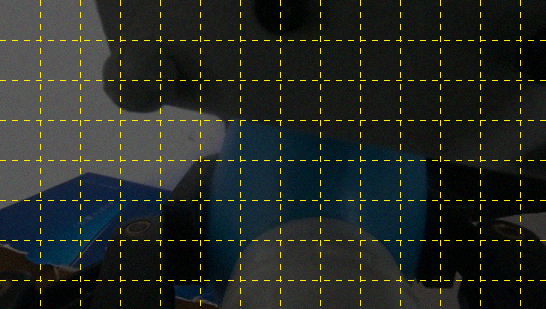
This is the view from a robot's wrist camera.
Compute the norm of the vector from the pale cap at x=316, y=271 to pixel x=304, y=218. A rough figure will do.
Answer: 16 mm
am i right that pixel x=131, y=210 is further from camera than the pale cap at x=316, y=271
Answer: Yes
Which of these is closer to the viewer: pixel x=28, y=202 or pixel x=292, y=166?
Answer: Pixel x=292, y=166
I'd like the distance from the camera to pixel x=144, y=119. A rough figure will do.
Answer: 341 mm
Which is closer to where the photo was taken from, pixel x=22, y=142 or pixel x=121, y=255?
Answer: Pixel x=121, y=255
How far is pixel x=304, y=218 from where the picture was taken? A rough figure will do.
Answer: 65 mm
